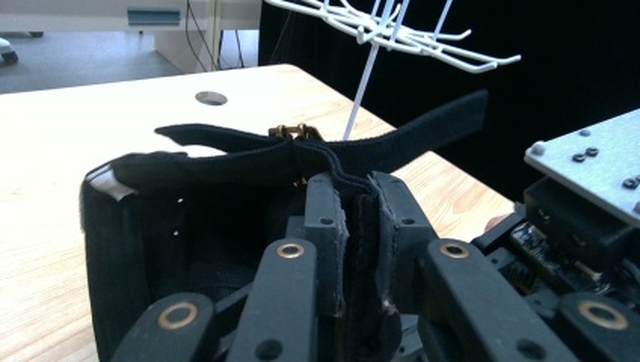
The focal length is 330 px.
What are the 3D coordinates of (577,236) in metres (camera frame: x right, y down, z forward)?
(0.117, 0.025, 0.148)

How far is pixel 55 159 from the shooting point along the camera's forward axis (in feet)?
1.103

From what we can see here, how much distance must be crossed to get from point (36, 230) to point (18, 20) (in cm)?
123.2

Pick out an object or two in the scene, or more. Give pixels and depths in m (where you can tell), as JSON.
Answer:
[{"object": "black strap", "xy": [301, 154], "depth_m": 0.133}, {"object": "small brass buckle", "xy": [290, 133]}]

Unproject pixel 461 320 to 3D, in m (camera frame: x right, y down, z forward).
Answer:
(0.023, 0.023, 0.054)

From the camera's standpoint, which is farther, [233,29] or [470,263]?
[233,29]

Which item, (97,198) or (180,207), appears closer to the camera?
(97,198)

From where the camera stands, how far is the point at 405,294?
0.083 metres

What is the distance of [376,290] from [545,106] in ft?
3.689

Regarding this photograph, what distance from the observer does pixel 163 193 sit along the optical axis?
15.8cm

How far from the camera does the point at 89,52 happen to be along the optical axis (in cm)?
168.4

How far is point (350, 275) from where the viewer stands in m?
0.097

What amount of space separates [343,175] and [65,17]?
1.483 metres

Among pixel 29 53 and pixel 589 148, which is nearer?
pixel 589 148

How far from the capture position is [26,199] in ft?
0.954

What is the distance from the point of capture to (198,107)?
48.2cm

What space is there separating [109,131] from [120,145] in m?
0.031

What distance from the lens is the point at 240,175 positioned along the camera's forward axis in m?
0.147
